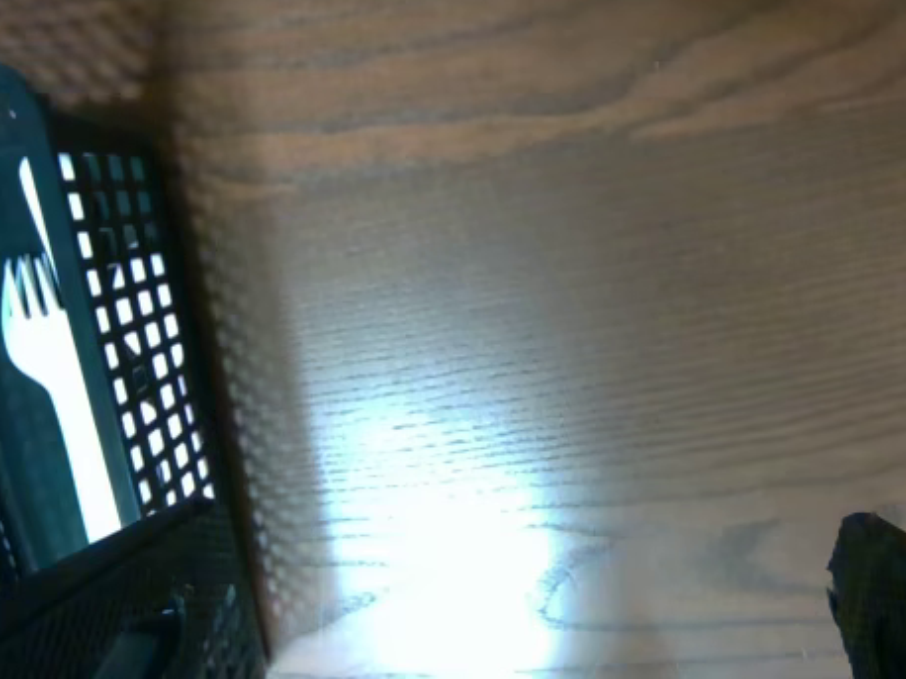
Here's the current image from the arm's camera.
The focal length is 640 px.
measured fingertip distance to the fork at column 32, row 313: 10in
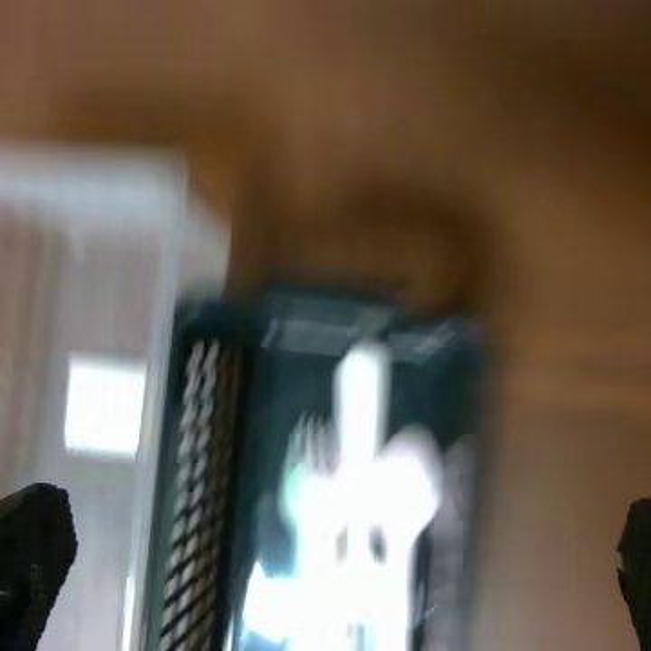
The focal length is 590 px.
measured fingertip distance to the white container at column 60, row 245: 12in
